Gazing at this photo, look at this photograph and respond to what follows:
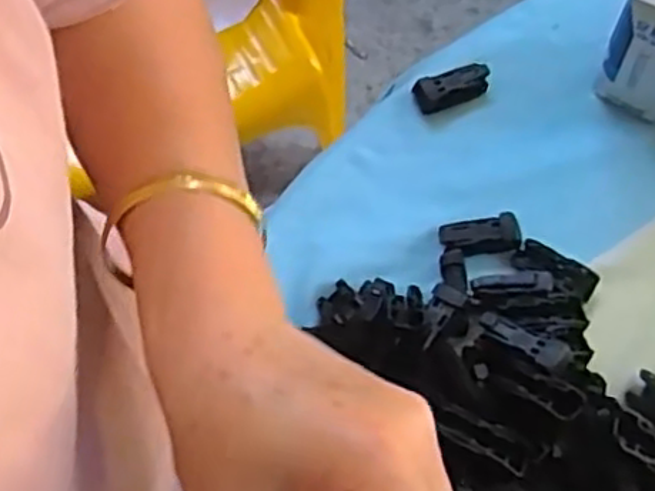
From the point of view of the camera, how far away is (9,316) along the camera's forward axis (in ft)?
0.681

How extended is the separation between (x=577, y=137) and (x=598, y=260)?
86mm

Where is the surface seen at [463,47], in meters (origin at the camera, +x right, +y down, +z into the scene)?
(0.091, -0.133, 0.565)

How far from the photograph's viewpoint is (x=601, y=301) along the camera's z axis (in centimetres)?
49.1

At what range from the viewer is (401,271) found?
0.509 meters

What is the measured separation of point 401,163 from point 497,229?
2.89 inches

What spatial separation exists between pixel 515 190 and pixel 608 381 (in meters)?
0.123

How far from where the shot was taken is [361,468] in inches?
8.79

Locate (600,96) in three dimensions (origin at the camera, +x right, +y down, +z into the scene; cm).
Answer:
(17.5, -9.6, 54.4)

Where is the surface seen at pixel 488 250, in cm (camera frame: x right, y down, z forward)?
(9.6, 0.2, 51.0)

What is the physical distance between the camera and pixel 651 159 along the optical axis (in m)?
0.527

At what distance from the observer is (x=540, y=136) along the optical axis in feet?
1.764

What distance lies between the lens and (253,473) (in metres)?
0.233

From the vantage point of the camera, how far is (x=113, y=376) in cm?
31.1

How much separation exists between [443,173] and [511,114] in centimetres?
6.3

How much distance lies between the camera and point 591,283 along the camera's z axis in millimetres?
490

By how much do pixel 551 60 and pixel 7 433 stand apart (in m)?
0.446
